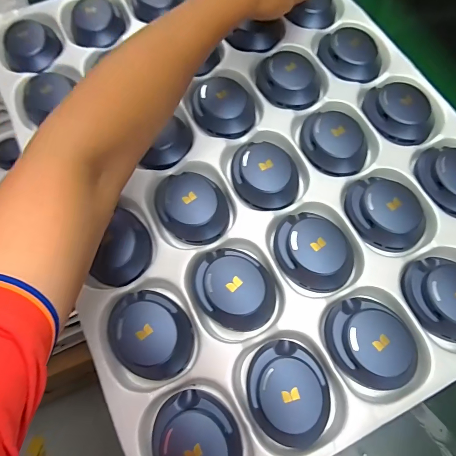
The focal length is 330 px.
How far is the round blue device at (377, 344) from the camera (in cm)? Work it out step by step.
Edges: (326, 344), (416, 344)
Real span ≈ 8.5 cm
Span in pixels = 416 - 326 = 90 px
Depth = focal length · real span / span in pixels = 330 · 8.5 / 90 = 31.2 cm
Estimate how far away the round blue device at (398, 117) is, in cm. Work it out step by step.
Edges: (362, 109), (431, 109)
Real span ≈ 8.5 cm
Span in pixels = 431 - 362 = 69 px
Depth = focal length · real span / span in pixels = 330 · 8.5 / 69 = 40.7 cm
